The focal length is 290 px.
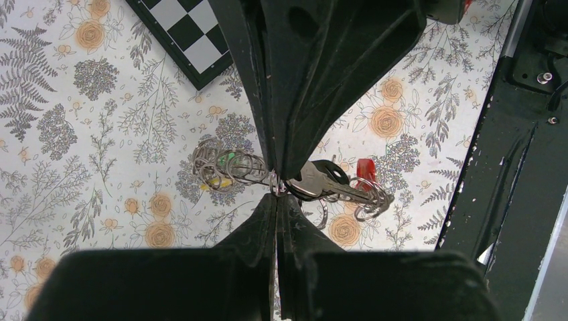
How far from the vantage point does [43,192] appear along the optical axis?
1.252ft

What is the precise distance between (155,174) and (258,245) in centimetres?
33.8

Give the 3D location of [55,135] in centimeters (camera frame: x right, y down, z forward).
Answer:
(-31.0, -3.8, 38.4)

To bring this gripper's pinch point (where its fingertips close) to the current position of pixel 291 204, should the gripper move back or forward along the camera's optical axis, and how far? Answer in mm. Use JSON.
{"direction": "back", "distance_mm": 29}

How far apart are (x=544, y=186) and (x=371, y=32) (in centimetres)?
40.0

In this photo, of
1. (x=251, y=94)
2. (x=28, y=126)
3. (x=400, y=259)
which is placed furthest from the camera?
(x=28, y=126)

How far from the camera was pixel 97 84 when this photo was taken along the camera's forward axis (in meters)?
0.384

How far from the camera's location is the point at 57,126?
38.4cm

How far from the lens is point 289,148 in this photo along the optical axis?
10.8 cm

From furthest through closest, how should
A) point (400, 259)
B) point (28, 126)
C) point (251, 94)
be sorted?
1. point (28, 126)
2. point (251, 94)
3. point (400, 259)

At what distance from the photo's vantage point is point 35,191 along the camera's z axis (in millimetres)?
382

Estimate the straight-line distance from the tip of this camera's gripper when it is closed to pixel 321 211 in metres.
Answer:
0.225

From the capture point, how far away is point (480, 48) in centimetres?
36.4

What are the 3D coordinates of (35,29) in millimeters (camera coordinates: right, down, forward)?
(-342, -184, 391)

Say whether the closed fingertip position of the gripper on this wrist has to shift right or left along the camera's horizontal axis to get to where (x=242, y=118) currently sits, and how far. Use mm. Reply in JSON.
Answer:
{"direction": "left", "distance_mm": 54}

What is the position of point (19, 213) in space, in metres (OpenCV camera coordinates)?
(-0.357, 0.067, 0.382)

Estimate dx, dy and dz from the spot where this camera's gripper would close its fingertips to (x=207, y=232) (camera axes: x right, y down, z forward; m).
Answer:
(-0.098, 0.070, 0.221)

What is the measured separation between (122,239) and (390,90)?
15.63 inches

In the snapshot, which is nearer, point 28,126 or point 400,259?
point 400,259

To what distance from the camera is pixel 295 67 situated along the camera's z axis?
0.251 ft

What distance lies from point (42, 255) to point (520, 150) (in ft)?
2.074

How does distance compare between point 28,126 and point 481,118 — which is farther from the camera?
point 28,126

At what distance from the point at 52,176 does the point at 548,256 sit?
0.642 meters

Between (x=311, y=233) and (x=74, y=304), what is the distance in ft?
0.225

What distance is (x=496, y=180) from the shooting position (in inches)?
14.02

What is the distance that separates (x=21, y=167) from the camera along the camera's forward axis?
1.262ft

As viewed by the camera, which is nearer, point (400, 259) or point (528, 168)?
point (400, 259)
